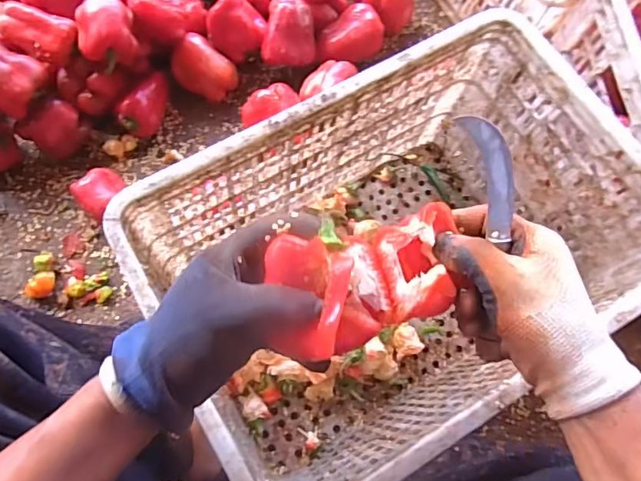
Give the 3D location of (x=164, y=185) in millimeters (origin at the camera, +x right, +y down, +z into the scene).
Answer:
(-154, -54, 485)

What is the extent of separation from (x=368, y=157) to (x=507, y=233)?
41.4 cm

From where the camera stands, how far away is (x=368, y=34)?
82.5 centimetres

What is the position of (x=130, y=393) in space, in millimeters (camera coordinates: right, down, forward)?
(-116, 93, 298)

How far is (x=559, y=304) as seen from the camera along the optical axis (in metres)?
0.328

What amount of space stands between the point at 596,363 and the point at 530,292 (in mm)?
55

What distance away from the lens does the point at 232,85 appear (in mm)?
815

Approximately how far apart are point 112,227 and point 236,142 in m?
0.147

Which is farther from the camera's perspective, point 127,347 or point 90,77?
point 90,77

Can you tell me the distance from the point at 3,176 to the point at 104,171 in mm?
219

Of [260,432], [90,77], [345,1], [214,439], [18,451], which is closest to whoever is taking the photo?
[18,451]

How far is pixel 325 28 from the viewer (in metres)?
0.839

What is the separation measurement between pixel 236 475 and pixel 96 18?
0.632 m

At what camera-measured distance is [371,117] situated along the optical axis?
628 mm

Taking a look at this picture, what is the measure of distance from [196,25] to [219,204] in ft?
1.279

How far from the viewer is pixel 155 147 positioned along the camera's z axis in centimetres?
81.7

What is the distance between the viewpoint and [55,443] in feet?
0.969

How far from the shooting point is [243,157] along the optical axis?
523mm

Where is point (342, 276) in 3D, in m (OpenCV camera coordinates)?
(0.014, 0.023, 0.324)

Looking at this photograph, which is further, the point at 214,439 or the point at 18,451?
the point at 214,439

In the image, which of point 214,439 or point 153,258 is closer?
point 214,439

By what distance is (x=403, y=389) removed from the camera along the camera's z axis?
71.5 centimetres

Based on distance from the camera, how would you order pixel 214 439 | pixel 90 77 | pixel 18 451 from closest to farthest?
pixel 18 451
pixel 214 439
pixel 90 77
